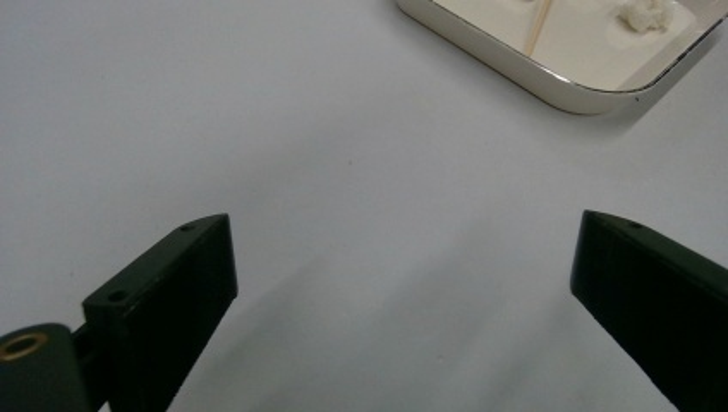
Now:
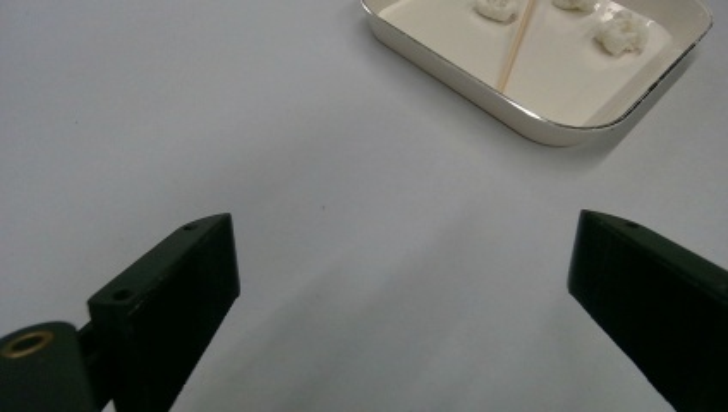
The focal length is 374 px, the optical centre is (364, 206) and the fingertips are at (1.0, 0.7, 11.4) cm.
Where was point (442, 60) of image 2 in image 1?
[469, 26]
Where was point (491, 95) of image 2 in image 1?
[520, 60]
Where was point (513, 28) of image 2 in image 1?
[537, 4]
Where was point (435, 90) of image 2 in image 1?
[461, 59]
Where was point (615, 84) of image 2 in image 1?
[641, 59]
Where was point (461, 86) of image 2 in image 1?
[488, 53]
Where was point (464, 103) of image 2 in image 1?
[490, 72]
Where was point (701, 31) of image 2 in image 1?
[723, 13]
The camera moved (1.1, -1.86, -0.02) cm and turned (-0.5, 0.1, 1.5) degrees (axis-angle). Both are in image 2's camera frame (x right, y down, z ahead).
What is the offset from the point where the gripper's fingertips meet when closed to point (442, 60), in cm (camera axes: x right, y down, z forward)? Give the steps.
In image 1: (469, 26)
Lens distortion: small
Corrected for the turn = (469, 26) rotated by (0.5, -0.1, -1.5) degrees = (464, 19)
Parallax in y = 19 - 60 = -41 px
Pixels from centre = 19 - 206 = -187 px
Depth = (focal length * move down - pixels from centre * move ahead) / parallax = (374 * (-1.86) - (-187) * (-0.02)) / (-41) = (-695.64 - 3.74) / (-41) = -699.38 / (-41) = 17.1 cm
Right of the camera = (x - centre x) * depth / focal length = (442 - 364) * 17.1 / 374 = 3.6 cm
Down from the camera = (y - centre y) * depth / focal length = (60 - 206) * 17.1 / 374 = -6.7 cm
From the fingertips = (right, down, depth) - fingertips = (3.6, -6.7, 17.1) - (1.0, 0.7, 11.4) = (2.6, -7.4, 5.7) cm
Between the fingers? no
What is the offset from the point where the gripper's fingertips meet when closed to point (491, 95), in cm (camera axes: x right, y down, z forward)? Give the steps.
In image 1: (520, 60)
Lens distortion: small
Corrected for the turn = (520, 60) rotated by (0.5, -0.1, -1.5) degrees = (516, 52)
Parallax in y = 52 - 95 = -43 px
Pixels from centre = 52 - 206 = -154 px
Depth = (focal length * move down - pixels from centre * move ahead) / parallax = (374 * (-1.86) - (-154) * (-0.02)) / (-43) = (-695.64 - 3.08) / (-43) = -698.72 / (-43) = 16.2 cm
Right of the camera = (x - centre x) * depth / focal length = (491 - 364) * 16.2 / 374 = 5.5 cm
Down from the camera = (y - centre y) * depth / focal length = (95 - 206) * 16.2 / 374 = -4.8 cm
From the fingertips = (right, down, depth) - fingertips = (5.5, -4.8, 16.2) - (1.0, 0.7, 11.4) = (4.5, -5.5, 4.8) cm
Between the fingers? no
